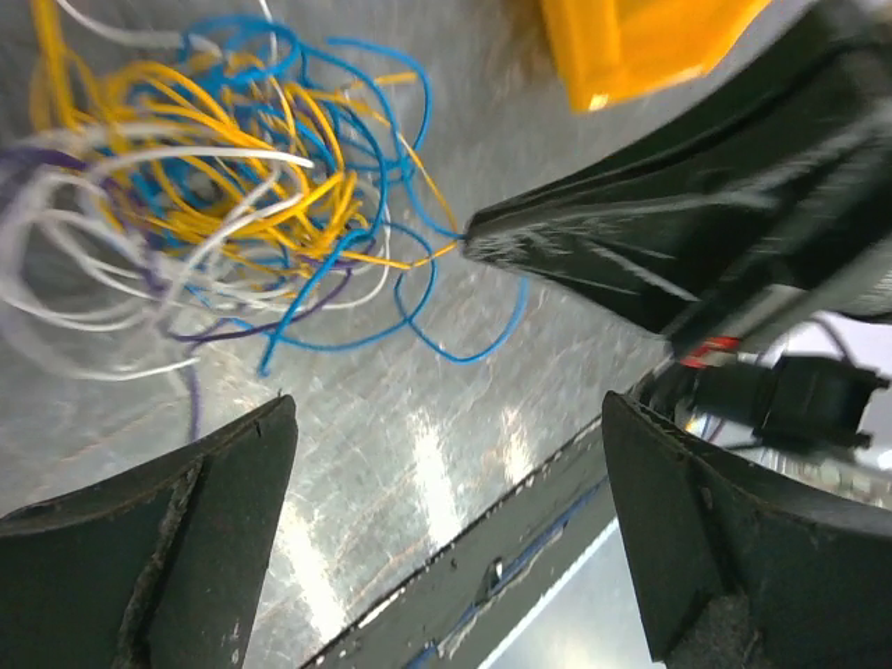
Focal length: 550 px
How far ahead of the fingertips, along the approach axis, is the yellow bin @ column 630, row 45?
Roughly 0.228 m ahead of the tips.
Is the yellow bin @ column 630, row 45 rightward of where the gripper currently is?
Yes.
